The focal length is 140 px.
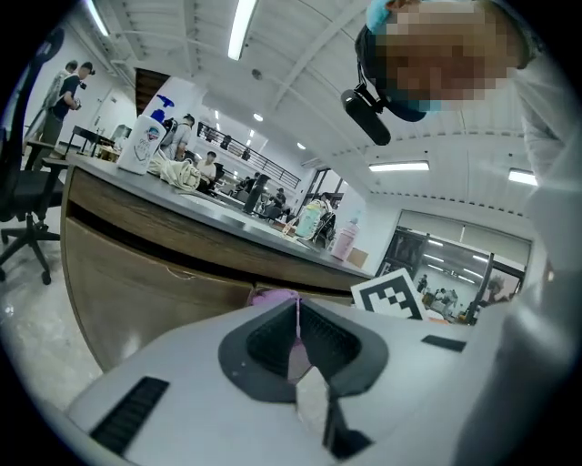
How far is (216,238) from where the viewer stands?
18.5 cm

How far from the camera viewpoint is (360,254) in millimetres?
3785

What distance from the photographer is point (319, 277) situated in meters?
0.299

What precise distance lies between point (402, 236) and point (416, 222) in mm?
536

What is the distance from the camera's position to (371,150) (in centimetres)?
237.5

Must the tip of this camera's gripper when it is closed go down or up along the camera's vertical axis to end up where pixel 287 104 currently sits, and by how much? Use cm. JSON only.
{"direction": "up", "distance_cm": 254.1}

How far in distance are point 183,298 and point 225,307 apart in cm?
7.7

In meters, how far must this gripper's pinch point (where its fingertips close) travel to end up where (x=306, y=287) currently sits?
0.207

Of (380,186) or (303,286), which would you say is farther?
(380,186)

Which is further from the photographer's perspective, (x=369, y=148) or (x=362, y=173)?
(x=362, y=173)

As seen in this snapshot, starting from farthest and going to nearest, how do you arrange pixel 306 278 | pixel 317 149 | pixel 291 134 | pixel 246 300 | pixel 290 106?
pixel 317 149 → pixel 291 134 → pixel 290 106 → pixel 306 278 → pixel 246 300

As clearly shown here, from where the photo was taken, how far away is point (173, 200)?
0.147 m

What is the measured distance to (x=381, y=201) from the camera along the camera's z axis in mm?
3907

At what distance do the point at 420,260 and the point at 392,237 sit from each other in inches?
39.41

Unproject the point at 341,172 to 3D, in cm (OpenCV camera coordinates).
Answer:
(128.9, -167.6, 355.4)

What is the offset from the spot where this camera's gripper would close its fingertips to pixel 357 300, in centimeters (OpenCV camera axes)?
(5.9, 1.9, 2.1)

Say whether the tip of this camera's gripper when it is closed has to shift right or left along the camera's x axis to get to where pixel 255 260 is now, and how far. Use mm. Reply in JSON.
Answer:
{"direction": "left", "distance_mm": 73}

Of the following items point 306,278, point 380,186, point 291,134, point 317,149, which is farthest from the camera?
point 380,186

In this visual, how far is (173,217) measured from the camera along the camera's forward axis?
0.150 meters

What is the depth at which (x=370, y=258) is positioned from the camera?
12.089 feet

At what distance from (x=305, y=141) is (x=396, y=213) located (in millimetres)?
3191

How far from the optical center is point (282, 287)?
0.272 m

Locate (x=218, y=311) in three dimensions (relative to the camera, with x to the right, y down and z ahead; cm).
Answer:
(-14.1, 14.6, 21.5)

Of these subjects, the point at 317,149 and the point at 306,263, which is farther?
the point at 317,149

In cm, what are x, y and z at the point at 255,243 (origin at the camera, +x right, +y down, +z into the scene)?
(-6.4, 1.7, 21.4)

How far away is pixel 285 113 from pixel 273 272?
3375 millimetres

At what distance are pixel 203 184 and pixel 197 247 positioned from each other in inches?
127.64
